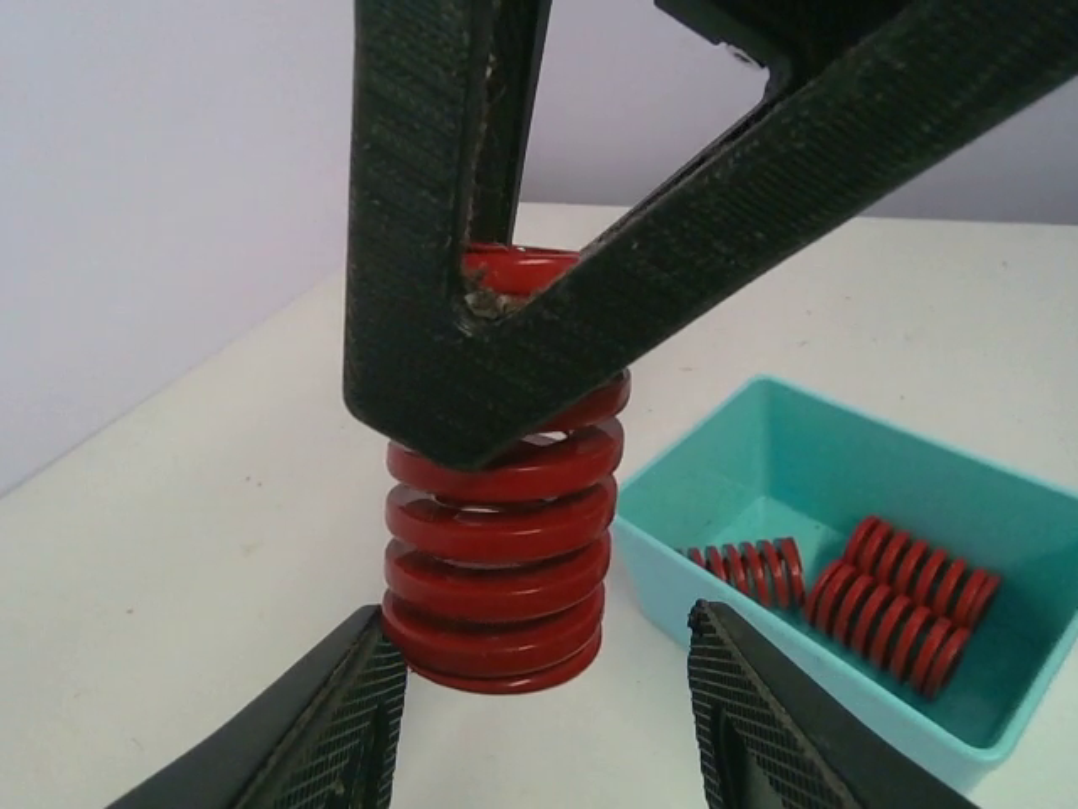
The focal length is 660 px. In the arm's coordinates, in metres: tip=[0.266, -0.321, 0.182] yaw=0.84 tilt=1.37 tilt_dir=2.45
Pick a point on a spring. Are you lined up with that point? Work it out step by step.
Spring: at (504, 548)
Going straight down, the gripper lands at: (541, 648)
Gap right in the image ≈ 0.002 m
Gap up in the image ≈ -0.005 m (measured in the arm's xy plane; from this camera angle, the point appears above the landing spot)
Image right, in the arm's axes = (cos(yaw), sin(yaw)) = (cos(0.84), sin(0.84)) = (0.667, 0.745)
Image up, in the arm's axes = (-sin(yaw), cos(yaw)) = (-0.745, 0.667)
Move = gap right × image right + gap up × image up = 0.002 × (0.667, 0.745) + (-0.005) × (-0.745, 0.667) = (0.005, -0.002) m
Goal = tip + move = (0.266, -0.321) + (0.005, -0.002) = (0.271, -0.323) m
Length of the move = √(0.005² + (-0.002)²) = 0.005 m
Lined up (within 0.02 m)? 0.005 < 0.02, so yes
